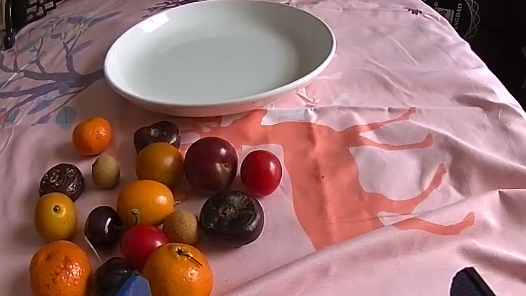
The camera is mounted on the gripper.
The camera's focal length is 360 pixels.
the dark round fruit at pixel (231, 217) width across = 4.2 cm
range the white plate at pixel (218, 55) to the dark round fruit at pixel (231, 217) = 24.0 cm
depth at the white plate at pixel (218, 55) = 39.5 cm
